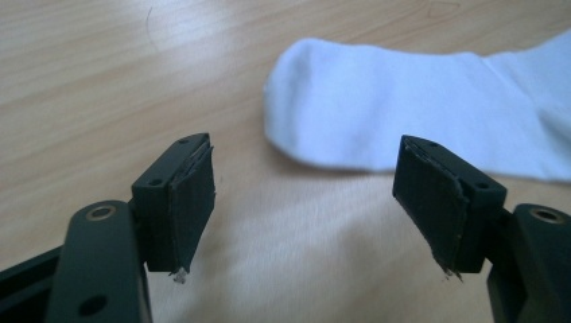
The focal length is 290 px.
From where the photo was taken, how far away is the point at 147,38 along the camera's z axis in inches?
6.66

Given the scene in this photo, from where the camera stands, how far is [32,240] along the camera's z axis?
0.111 meters

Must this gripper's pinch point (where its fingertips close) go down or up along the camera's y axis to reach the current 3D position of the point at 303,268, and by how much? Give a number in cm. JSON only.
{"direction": "down", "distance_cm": 3.9}

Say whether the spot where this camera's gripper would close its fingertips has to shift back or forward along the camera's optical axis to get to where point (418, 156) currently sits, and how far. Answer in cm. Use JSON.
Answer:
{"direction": "back", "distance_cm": 2.2}

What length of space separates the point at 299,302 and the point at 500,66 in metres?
0.182

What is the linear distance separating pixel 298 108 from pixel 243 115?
0.028m

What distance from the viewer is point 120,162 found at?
130 mm

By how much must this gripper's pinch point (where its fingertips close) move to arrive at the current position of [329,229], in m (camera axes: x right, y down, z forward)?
(0.008, 0.026, 0.010)

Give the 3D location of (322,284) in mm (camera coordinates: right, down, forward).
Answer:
(14, 47, 111)

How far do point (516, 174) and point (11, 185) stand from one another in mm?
227

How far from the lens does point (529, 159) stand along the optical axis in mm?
142

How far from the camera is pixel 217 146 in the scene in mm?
137

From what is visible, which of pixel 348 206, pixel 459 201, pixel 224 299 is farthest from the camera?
pixel 348 206

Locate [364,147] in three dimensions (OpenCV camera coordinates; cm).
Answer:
(3.8, -0.7, 14.0)

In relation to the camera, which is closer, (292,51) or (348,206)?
(348,206)

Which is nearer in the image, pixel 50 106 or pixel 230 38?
pixel 50 106

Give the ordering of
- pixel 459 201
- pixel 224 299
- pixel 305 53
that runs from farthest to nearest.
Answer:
pixel 305 53 > pixel 224 299 > pixel 459 201

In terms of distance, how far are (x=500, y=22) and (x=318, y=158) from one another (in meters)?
0.177

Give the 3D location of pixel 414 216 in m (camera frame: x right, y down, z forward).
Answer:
(0.041, 0.017, 0.094)

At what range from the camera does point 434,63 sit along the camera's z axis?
0.573 feet

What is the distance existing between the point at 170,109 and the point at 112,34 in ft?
0.226

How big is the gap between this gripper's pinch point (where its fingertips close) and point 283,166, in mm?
25

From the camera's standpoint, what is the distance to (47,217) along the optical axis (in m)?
0.116

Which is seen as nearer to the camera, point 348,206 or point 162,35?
point 348,206

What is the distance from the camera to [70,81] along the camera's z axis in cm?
15.0

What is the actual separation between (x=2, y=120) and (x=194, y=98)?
8.8cm

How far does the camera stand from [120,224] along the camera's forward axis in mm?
62
